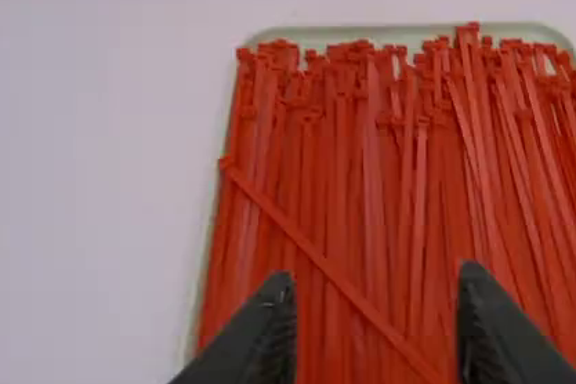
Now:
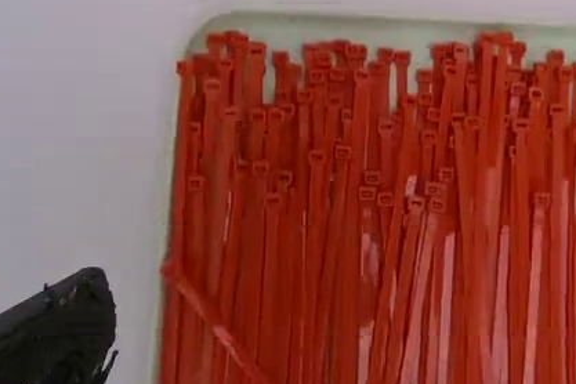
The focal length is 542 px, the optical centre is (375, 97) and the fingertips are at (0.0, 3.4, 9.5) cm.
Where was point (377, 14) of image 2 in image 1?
[379, 25]
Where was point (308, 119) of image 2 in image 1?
[333, 77]
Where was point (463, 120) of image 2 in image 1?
[452, 75]
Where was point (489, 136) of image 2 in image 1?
[474, 82]
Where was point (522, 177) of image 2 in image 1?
[505, 102]
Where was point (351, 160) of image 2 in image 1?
[368, 100]
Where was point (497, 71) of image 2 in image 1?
[473, 50]
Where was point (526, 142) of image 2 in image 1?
[504, 84]
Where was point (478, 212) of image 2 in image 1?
[473, 124]
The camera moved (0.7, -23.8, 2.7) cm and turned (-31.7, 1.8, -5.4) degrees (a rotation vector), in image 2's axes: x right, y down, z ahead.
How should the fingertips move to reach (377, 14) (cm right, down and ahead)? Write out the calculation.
In image 1: (379, 25)
Lens distortion: small
With the camera's turn undone = (379, 25) rotated by (31.7, -1.8, 5.4) degrees = (386, -345)
Disparity in y = -345 - 14 = -359 px
Pixels from centre = -345 - 97 = -442 px
Depth = (focal length · move down - pixels from centre · move ahead) / disparity = (542 · (-23.8) - (-442) · 2.7) / (-359) = (-12899.6 - (-1193.4)) / (-359) = -11706.2 / (-359) = 32.6 cm
Right of the camera = (x - centre x) · depth / focal length = (377 - 375) · 32.6 / 542 = 0.1 cm
Down from the camera = (y - centre y) · depth / focal length = (14 - 97) · 32.6 / 542 = -5.0 cm
From the fingertips = (right, down, depth) - fingertips = (0.1, -5.0, 32.6) - (0.0, 3.4, 9.5) = (0.1, -8.4, 23.1) cm
Between the fingers? no
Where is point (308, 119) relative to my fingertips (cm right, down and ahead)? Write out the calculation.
In image 1: (333, 77)
Lens distortion: small
With the camera's turn undone = (333, 77) rotated by (31.7, -1.8, 5.4) degrees = (324, -272)
Disparity in y = -272 - 119 = -391 px
Pixels from centre = -272 - 97 = -369 px
Depth = (focal length · move down - pixels from centre · move ahead) / disparity = (542 · (-23.8) - (-369) · 2.7) / (-391) = (-12899.6 - (-996.3)) / (-391) = -11903.3 / (-391) = 30.4 cm
Right of the camera = (x - centre x) · depth / focal length = (308 - 375) · 30.4 / 542 = -3.8 cm
Down from the camera = (y - centre y) · depth / focal length = (119 - 97) · 30.4 / 542 = 1.2 cm
From the fingertips = (right, down, depth) - fingertips = (-3.8, 1.2, 30.4) - (0.0, 3.4, 9.5) = (-3.8, -2.2, 20.9) cm
Between the fingers? no
